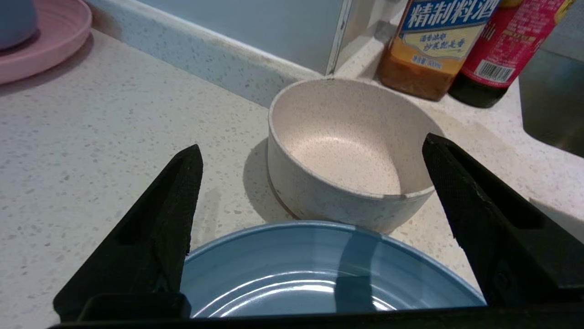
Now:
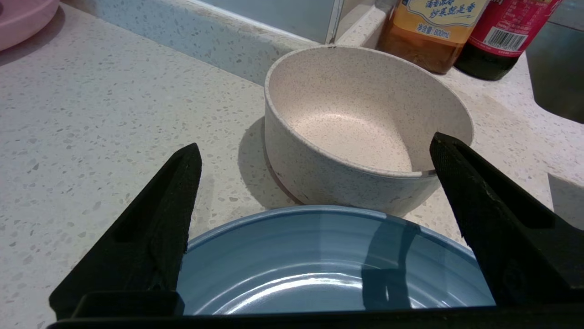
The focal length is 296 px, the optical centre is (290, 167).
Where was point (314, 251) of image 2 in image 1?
[306, 260]
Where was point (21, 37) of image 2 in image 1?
[57, 61]
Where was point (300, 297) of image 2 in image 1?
[292, 301]
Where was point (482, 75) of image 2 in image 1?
[474, 102]
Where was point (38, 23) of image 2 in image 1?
[72, 48]
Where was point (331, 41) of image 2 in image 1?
[331, 72]
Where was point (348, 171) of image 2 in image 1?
[336, 192]
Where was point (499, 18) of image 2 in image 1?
[488, 53]
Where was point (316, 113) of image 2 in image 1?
[316, 136]
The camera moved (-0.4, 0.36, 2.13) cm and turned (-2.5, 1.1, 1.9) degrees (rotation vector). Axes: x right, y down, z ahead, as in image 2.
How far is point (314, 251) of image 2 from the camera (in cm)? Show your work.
In image 1: (306, 260)
Lens distortion: small
With the camera's turn undone = (306, 260) rotated by (2.5, -1.1, -1.9) degrees = (303, 245)
Disparity in x = 303 - 314 = -11 px
Pixels from centre = 303 - 290 = 13 px
Depth = (focal length × move right - pixels from centre × move ahead) / disparity = (296 × (-0.4) - 13 × 2.13) / (-11) = (-118.4 - 27.69) / (-11) = -146.09 / (-11) = 13.3 cm
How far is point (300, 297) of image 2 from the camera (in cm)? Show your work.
In image 1: (292, 301)
Lens distortion: small
With the camera's turn undone = (292, 301) rotated by (2.5, -1.1, -1.9) degrees = (290, 286)
Disparity in y = 286 - 297 = -11 px
Pixels from centre = 286 - 167 = 119 px
Depth = (focal length × move down - pixels from centre × move ahead) / disparity = (296 × 0.36 - 119 × 2.13) / (-11) = (106.56 - 253.47) / (-11) = -146.91 / (-11) = 13.4 cm
